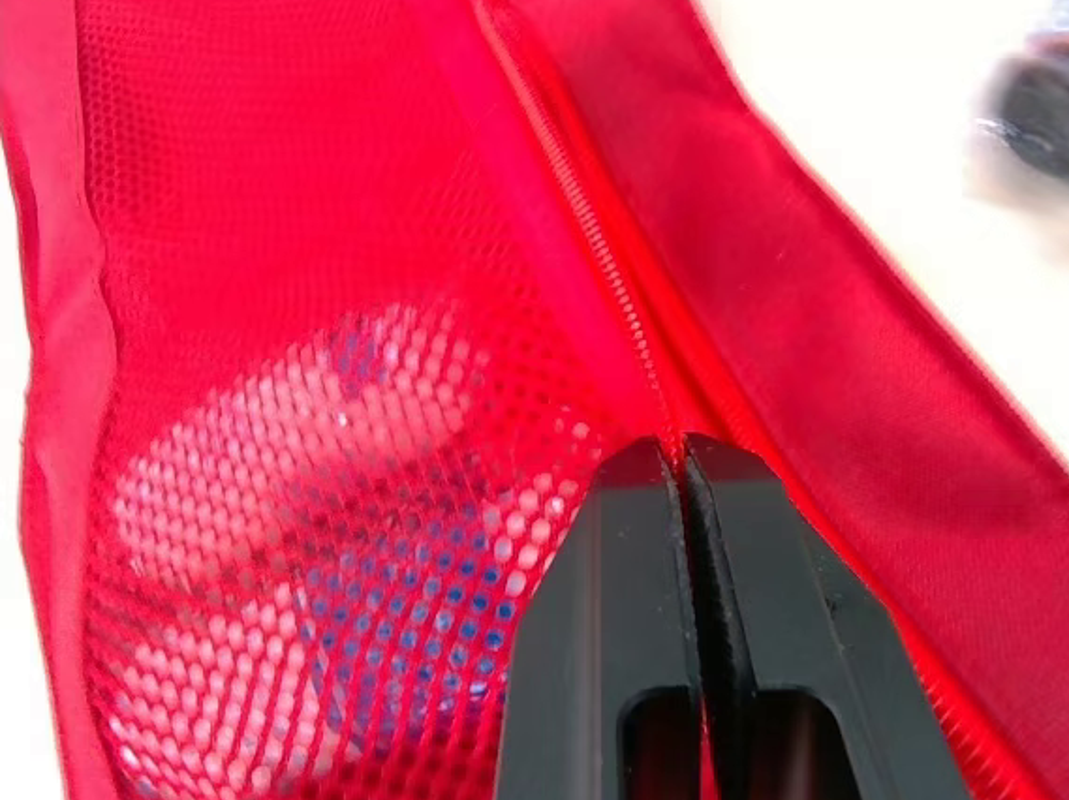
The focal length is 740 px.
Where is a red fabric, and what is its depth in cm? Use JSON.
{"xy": [402, 224], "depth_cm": 12.9}
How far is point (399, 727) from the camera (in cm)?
10.0
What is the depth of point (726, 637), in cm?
6.3
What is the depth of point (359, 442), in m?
0.118
